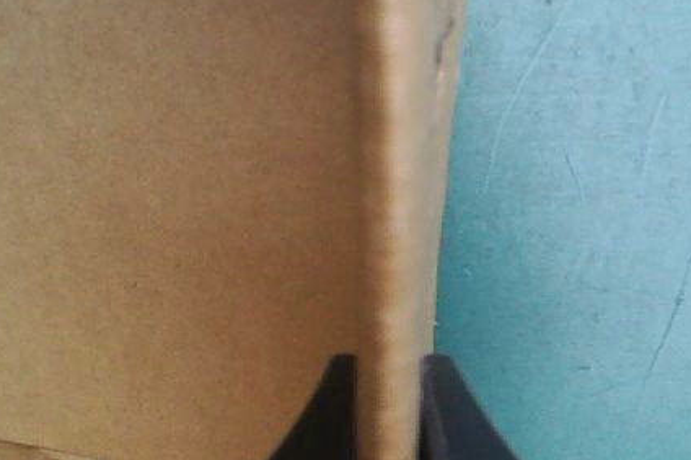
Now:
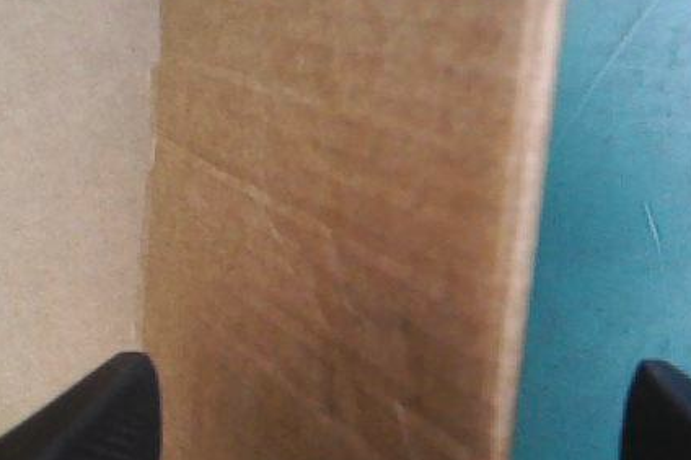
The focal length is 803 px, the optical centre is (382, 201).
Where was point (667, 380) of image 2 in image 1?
on the gripper
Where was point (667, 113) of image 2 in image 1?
[576, 91]
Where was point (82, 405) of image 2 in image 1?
on the gripper
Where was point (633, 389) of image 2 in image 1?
on the gripper
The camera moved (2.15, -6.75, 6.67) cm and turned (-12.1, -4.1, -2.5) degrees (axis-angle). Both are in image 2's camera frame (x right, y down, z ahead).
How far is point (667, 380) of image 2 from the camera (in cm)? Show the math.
Same point in image 1: it moves with the camera, so can't triangulate
Depth by eye ≈ 11.0 cm
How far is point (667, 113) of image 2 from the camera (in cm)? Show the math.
Same point in image 1: (576, 91)
Lens distortion: small
Without the rotation = (576, 91) rotated by (12.1, 4.1, 2.5) degrees = (659, -83)
Parallax in y = -83 − 113 = -196 px
Pixels from centre = -83 − 201 = -284 px
Depth = (focal length × move down − pixels from centre × move ahead) / parallax = (803 × (-6.75) − (-284) × 6.67) / (-196) = (-5420.25 − (-1894.28)) / (-196) = -3525.97 / (-196) = 18.0 cm
